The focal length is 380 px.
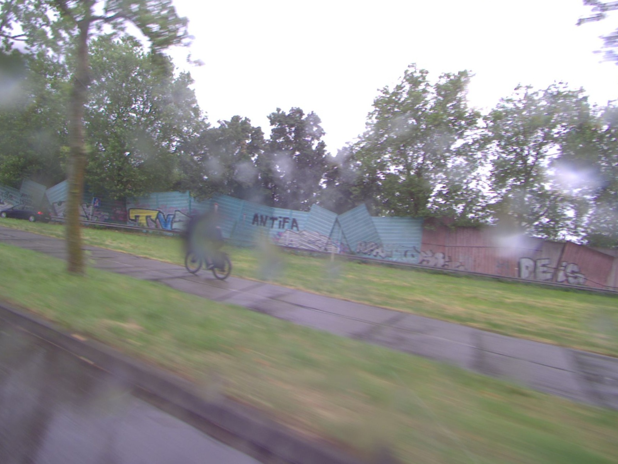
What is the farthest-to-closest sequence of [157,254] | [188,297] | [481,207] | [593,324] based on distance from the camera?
1. [481,207]
2. [157,254]
3. [593,324]
4. [188,297]

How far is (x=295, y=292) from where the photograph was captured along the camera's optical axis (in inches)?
418

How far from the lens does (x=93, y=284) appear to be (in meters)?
6.87

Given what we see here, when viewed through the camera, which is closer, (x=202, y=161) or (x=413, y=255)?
(x=413, y=255)

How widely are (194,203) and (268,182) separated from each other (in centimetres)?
759

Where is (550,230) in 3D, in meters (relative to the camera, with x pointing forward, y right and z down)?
(39.93, 25.22, -0.10)

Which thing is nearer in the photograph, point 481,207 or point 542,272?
point 542,272

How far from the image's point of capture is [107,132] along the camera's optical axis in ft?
118

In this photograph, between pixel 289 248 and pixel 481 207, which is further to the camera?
pixel 481 207

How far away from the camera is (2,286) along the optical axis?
5808 millimetres

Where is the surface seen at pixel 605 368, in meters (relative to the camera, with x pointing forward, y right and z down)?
(6.38, 4.99, 2.20)

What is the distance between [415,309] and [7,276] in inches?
345

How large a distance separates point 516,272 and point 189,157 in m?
36.9

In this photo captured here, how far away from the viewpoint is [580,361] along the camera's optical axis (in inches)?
256

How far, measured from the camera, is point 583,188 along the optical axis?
128 ft

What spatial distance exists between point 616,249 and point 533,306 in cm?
2810

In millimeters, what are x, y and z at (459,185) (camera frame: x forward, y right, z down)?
(33027, 12949, -3888)

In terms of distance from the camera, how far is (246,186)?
124 ft

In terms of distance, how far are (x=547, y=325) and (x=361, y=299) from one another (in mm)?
4976

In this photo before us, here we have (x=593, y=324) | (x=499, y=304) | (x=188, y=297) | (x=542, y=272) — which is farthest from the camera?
(x=542, y=272)

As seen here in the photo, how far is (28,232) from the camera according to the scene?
18507mm

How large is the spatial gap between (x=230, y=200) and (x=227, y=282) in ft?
88.9

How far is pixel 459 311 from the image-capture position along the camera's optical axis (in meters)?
10.7
